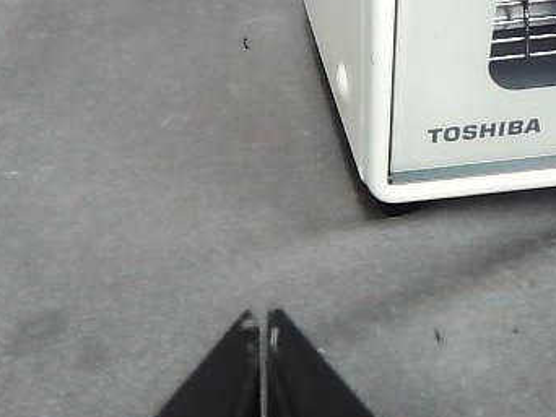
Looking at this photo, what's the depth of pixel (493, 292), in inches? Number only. 10.9
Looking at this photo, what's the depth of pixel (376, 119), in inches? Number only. 10.5
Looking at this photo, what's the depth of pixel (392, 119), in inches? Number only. 10.5
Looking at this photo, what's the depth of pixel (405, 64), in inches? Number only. 10.0
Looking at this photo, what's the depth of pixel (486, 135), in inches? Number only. 10.9
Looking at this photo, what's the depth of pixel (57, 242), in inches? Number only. 12.3
